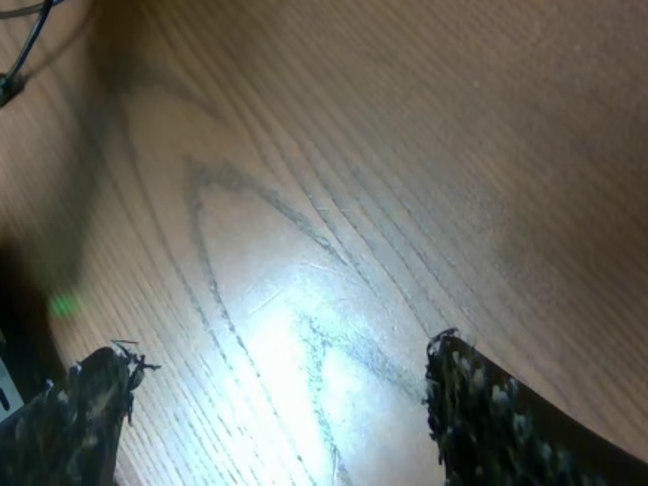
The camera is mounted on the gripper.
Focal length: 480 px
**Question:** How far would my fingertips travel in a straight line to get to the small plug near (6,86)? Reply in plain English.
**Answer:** Straight-line range from the fingertips to the small plug near (6,86): 34.0 cm.

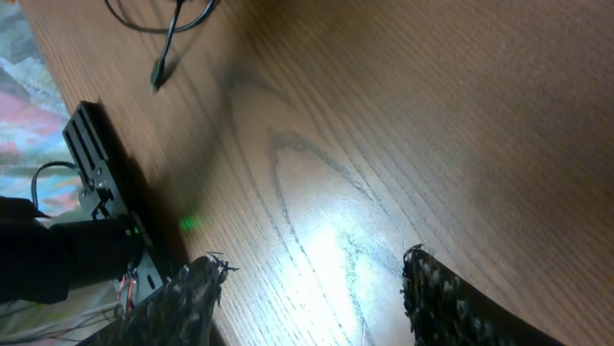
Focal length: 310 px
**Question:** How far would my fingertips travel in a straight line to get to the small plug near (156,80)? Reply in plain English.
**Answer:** Straight-line range from the fingertips to the small plug near (156,80): 34.0 cm.

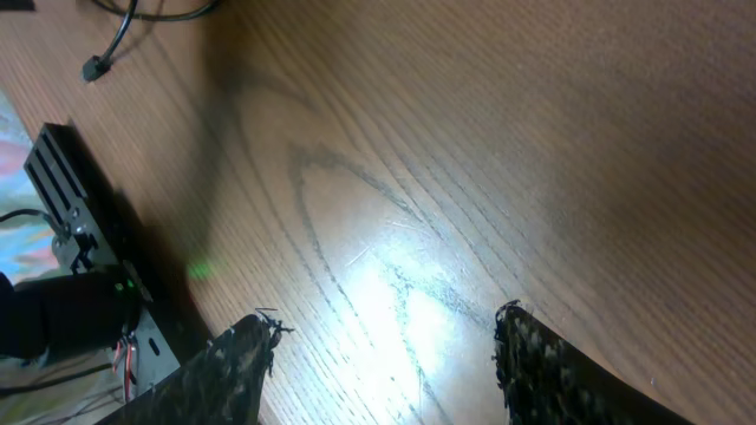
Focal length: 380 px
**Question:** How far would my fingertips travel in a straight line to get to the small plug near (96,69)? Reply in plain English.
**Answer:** Straight-line range from the fingertips to the small plug near (96,69): 40.9 cm.

